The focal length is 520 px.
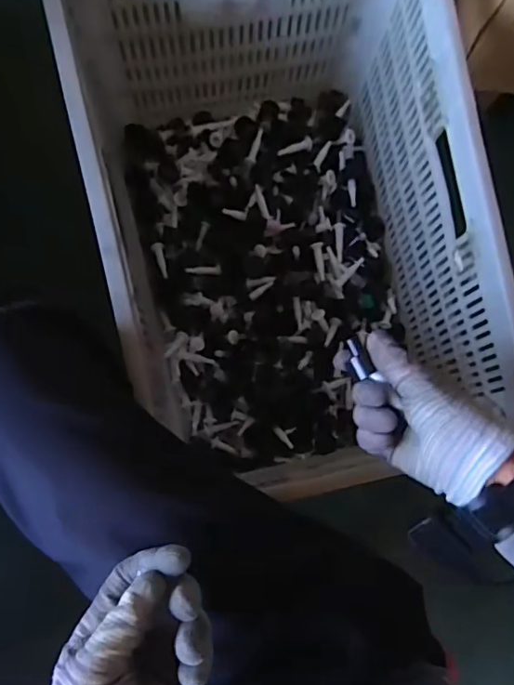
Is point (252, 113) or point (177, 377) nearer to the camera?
point (177, 377)

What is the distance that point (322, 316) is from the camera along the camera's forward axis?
0.849 meters

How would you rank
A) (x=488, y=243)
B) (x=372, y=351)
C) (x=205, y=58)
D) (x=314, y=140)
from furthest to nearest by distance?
(x=314, y=140), (x=205, y=58), (x=488, y=243), (x=372, y=351)

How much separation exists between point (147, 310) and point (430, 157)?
1.463ft

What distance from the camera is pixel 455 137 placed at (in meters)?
0.634

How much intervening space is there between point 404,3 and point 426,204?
0.767 feet

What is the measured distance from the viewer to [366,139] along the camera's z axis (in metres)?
0.917

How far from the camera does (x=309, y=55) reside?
2.861ft

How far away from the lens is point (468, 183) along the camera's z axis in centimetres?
62.0

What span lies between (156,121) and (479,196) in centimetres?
53.5

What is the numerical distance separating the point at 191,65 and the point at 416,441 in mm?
661

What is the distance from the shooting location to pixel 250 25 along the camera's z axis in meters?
0.781

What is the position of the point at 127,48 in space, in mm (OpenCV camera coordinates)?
(-169, -369, 772)

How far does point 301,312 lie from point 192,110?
14.10 inches

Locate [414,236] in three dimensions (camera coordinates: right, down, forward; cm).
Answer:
(21.6, -13.5, 76.1)

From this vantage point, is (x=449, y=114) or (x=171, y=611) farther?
(x=449, y=114)

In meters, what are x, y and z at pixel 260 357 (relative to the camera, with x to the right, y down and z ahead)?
(0.006, 0.032, 0.850)

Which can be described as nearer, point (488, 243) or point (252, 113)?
point (488, 243)

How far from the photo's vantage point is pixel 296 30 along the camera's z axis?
81.1 cm

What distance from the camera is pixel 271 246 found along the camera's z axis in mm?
870

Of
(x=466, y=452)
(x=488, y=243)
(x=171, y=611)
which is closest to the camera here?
(x=171, y=611)

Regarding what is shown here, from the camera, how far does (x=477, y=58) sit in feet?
2.519

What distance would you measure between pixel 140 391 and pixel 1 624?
1.432ft
